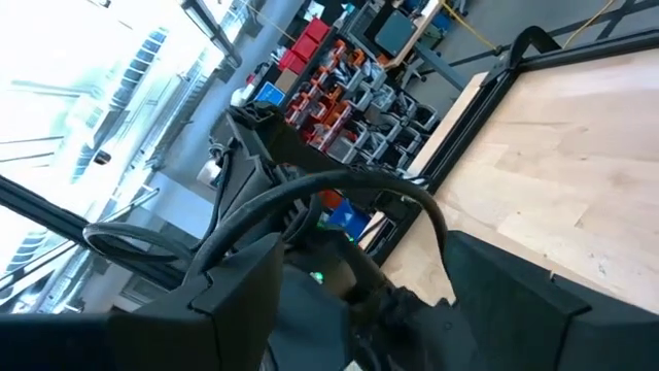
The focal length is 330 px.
Input: If I'm looking through this camera, how far away is the spot at pixel x=38, y=110?
Output: ~315 cm
Input: Is the spot at pixel x=45, y=89 set back farther from the camera than the spot at pixel x=413, y=34? Reply YES or NO.
Output: YES
Input: Check: the spot at pixel x=268, y=99 nearer than 500 cm to camera? Reply YES or NO.
Output: YES
Input: How far is the spot at pixel x=567, y=128 from where the picture was taken?
Output: ~47 cm
